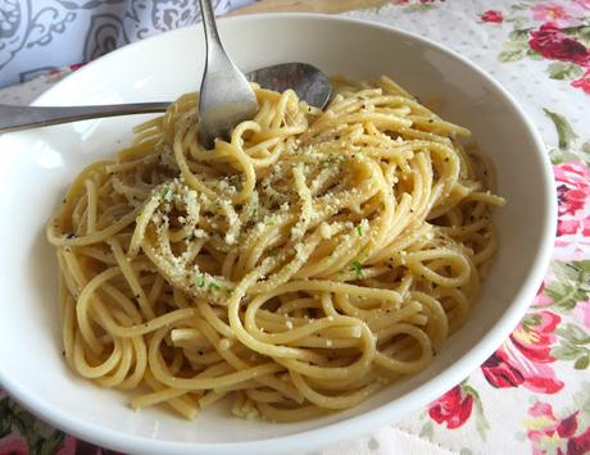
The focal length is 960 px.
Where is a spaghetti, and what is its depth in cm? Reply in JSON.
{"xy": [275, 254], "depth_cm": 37.8}
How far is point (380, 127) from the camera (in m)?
0.421
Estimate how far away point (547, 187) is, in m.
0.376
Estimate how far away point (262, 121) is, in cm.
41.3
